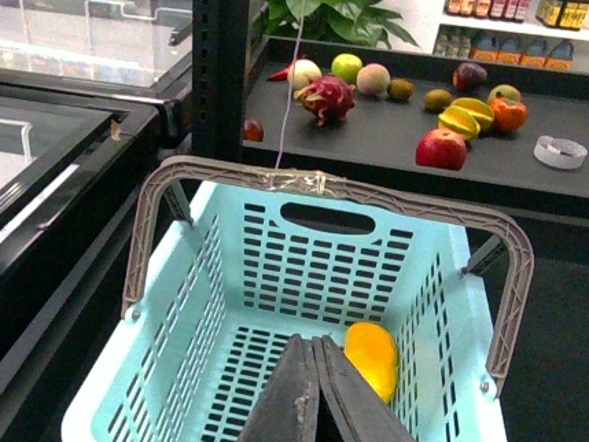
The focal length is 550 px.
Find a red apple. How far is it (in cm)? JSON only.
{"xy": [440, 147], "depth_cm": 108.1}
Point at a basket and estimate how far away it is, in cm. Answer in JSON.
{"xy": [254, 271], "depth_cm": 68.2}
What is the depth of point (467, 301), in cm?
46.4
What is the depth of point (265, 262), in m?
0.673
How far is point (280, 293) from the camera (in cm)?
69.2
